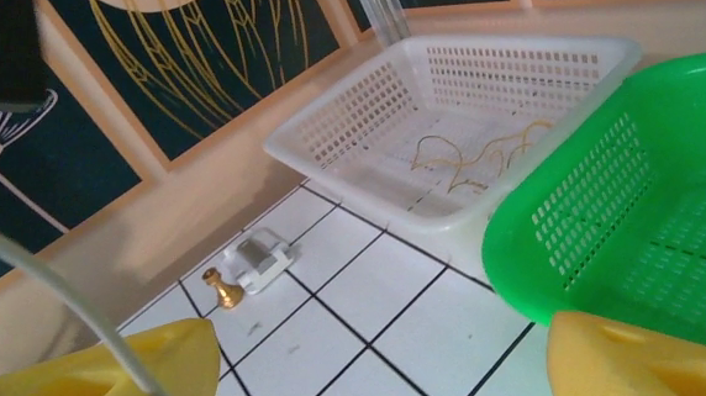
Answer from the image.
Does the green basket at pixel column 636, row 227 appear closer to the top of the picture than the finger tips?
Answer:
Yes.
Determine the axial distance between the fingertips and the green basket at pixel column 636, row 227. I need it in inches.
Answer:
9.6 inches or so.
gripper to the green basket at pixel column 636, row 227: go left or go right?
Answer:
Easy: right.
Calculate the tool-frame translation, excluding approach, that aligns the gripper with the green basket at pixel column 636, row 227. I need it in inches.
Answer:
Shift 8.0 inches to the right and 5.5 inches down.
